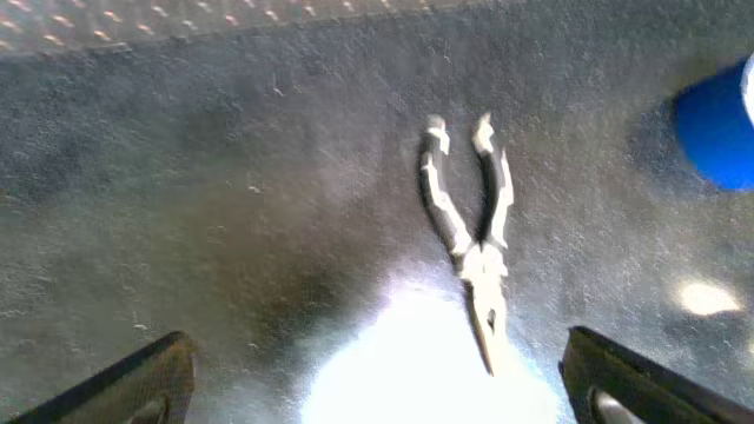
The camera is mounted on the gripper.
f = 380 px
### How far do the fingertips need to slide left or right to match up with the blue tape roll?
right 228 mm

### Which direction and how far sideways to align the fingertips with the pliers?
right 60 mm

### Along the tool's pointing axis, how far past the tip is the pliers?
144 mm

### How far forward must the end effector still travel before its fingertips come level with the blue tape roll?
215 mm

